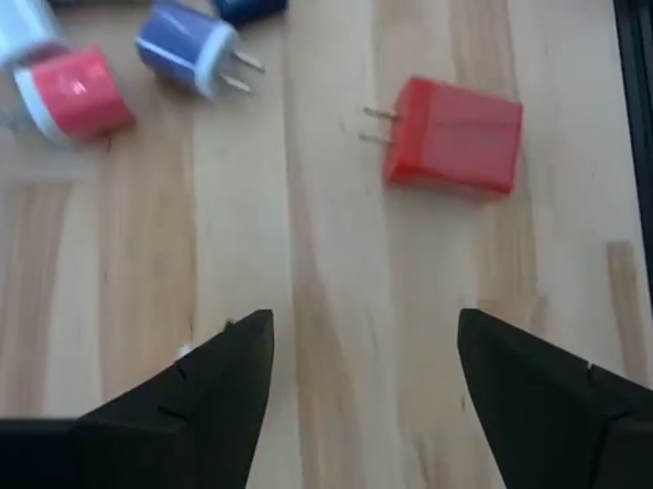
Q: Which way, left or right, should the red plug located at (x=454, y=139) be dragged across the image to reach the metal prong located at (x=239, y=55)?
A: left
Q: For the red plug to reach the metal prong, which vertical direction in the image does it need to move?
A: up
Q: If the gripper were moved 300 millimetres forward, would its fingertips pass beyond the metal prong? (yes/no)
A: Yes.
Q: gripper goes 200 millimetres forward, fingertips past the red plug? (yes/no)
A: Yes.
